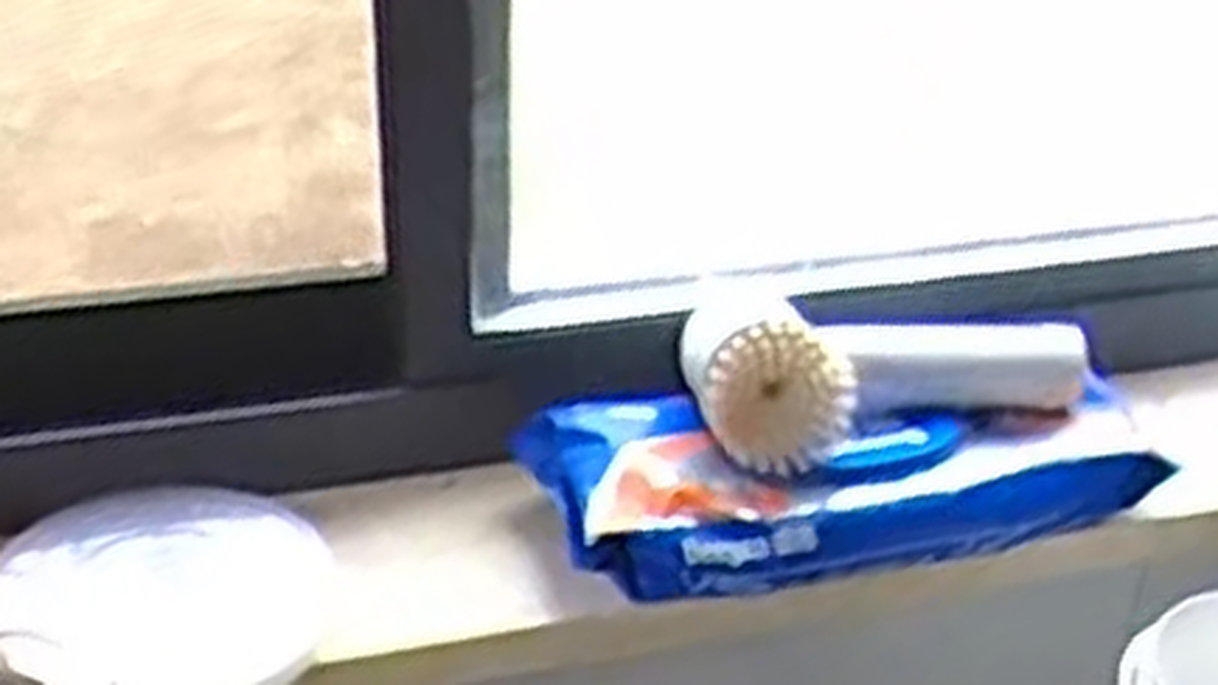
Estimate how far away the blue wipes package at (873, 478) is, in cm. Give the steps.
Edge pixels: (550, 503), (1122, 402)
Actual size parallel to the image plane ≈ 28.1 cm
Apparent size = √((1122 − 550)² + (503 − 402)²) = 581 px
Focal length ≈ 1870 px
Distance from the camera = focal length × actual size / apparent size = 1870 × 28.1 / 581 = 90.4 cm
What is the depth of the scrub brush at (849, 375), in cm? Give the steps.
Edge pixels: (682, 377), (1089, 377)
Actual size parallel to the image plane ≈ 19.4 cm
Apparent size = 1089 − 682 = 407 px
Distance from the camera = focal length × actual size / apparent size = 1870 × 19.4 / 407 = 89.1 cm
